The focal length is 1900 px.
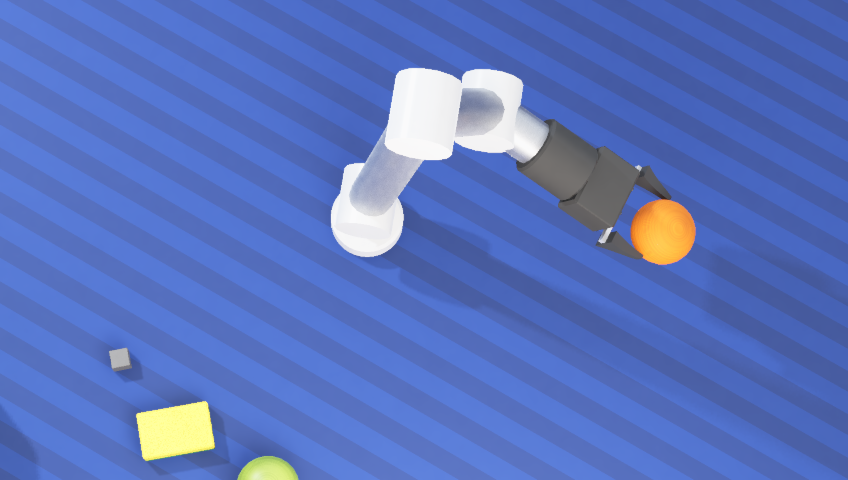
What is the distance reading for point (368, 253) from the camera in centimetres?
247.2

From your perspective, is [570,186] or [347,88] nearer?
[570,186]

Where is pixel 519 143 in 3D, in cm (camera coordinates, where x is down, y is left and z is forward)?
(-11.3, -11.2, 222.7)

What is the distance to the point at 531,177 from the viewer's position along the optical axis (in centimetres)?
225.2

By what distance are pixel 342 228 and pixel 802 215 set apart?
24.42 inches

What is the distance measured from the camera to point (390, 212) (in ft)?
7.82

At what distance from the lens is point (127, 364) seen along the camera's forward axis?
2423 mm

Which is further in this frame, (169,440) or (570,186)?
(169,440)

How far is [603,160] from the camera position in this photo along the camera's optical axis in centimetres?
226.8

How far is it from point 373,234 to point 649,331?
0.39 m

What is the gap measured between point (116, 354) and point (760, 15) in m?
0.98

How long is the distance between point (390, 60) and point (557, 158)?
1.364 ft

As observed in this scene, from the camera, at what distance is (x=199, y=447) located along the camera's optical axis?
2397 millimetres

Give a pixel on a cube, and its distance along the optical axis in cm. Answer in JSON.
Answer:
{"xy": [120, 359], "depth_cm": 242.5}

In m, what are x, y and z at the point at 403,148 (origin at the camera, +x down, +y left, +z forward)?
(-0.097, 0.022, 2.027)

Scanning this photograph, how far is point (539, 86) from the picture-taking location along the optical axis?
2.56 metres

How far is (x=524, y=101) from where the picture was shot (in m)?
2.55
